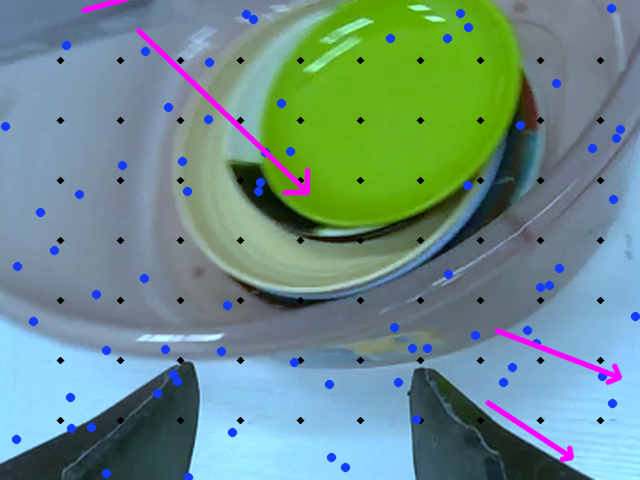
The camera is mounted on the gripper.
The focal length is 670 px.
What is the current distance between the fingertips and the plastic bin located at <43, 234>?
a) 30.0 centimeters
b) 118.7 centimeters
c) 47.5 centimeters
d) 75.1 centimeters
a)
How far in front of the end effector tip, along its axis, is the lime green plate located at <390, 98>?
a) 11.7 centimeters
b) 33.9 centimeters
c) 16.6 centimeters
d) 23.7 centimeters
d)
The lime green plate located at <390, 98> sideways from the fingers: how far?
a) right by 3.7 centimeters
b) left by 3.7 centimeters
a)
